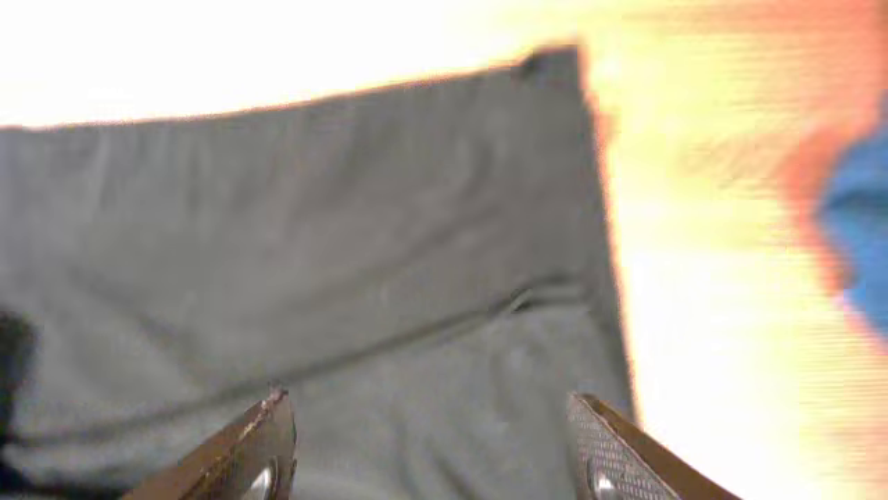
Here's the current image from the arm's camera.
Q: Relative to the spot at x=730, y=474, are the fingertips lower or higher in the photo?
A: The fingertips are higher in the photo.
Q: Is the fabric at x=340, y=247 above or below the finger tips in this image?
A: The fabric at x=340, y=247 appears above the finger tips in the image.
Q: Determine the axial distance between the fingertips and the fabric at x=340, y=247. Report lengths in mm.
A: 145 millimetres along the approach axis.
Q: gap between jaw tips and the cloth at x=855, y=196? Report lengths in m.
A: My estimate: 0.243 metres.
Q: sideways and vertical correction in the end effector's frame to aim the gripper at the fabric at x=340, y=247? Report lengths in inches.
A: Go 2.1 inches to the left and 1.1 inches down.
